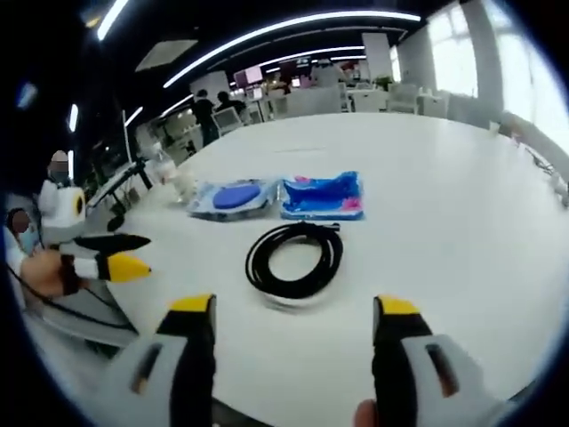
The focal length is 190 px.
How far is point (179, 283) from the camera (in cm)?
23.1
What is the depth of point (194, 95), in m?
3.955
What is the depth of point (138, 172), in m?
0.668
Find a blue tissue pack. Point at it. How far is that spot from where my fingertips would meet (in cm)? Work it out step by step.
Where the fingertips would meet: pixel (307, 292), depth ≈ 12.8 cm
Blue tissue pack: pixel (313, 199), depth ≈ 30.4 cm
Forward = object depth − fingertip depth = 30.4 − 12.8 = 17.6 cm
Right of the fingertips ≈ 2.3 cm
Down from the fingertips ≈ -8.3 cm
Distance = √(forward² + right² + down²) = √(17.6² + 2.3² + (-8.3)²) = 19.6 cm
